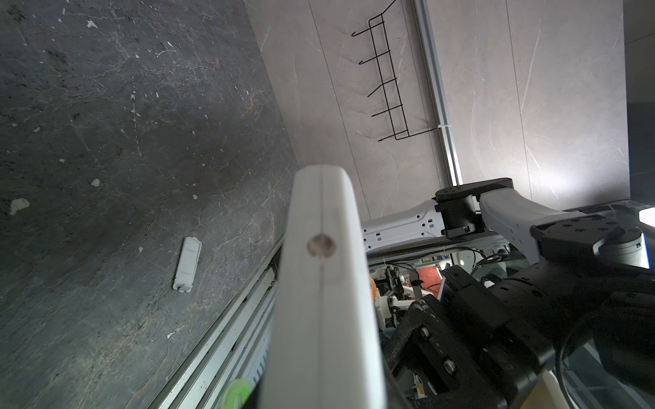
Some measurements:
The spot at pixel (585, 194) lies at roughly 70.1 cm from the camera.
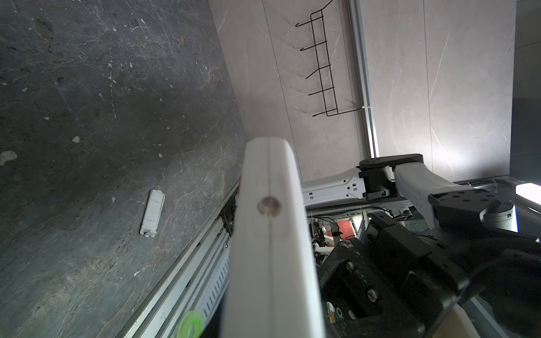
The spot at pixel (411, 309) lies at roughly 11.5 cm from the camera.
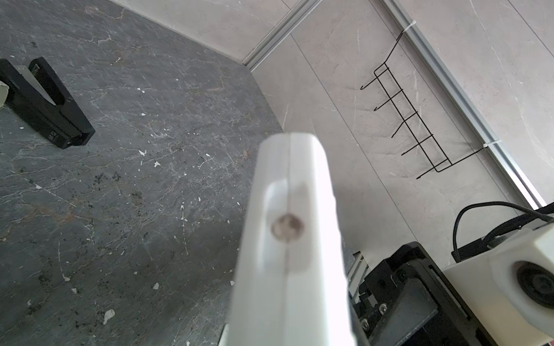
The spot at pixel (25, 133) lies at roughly 31.2 cm from the camera.
